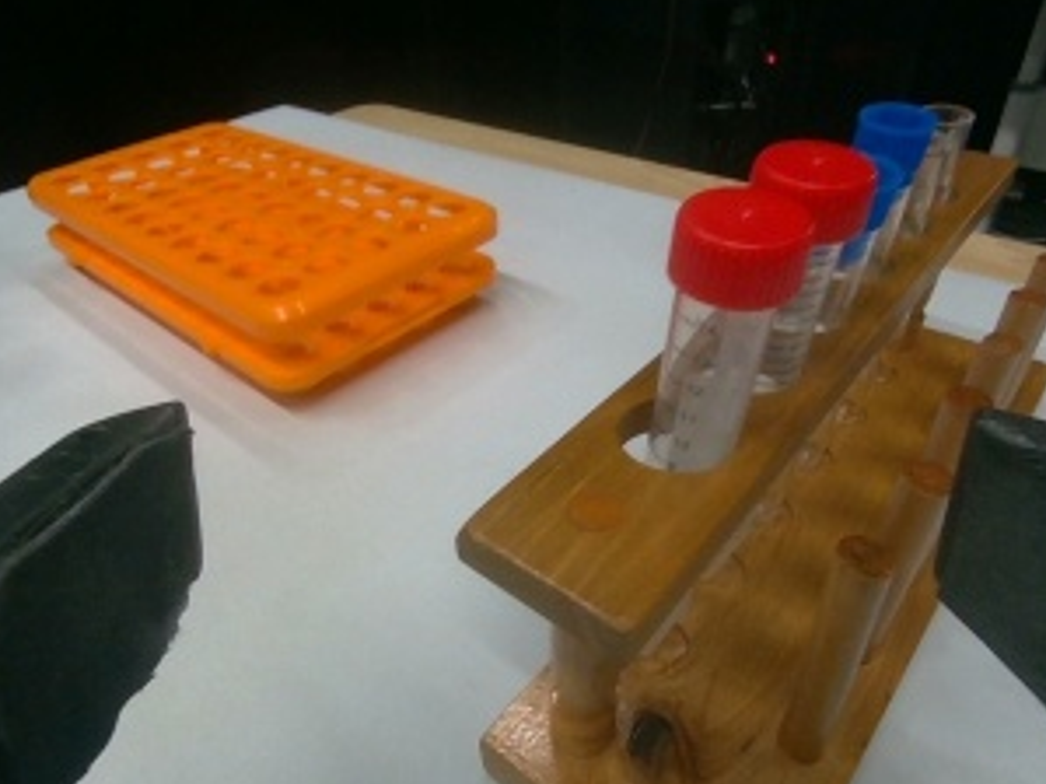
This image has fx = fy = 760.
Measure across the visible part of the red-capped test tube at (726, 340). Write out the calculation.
Physical size ≈ 4.8 cm
Edge pixels: (705, 467), (751, 191)
Size in the image = sqrt((751 - 705)^2 + (467 - 191)^2) = 280 px
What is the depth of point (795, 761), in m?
0.164
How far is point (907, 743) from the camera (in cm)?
17.9
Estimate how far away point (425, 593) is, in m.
0.226
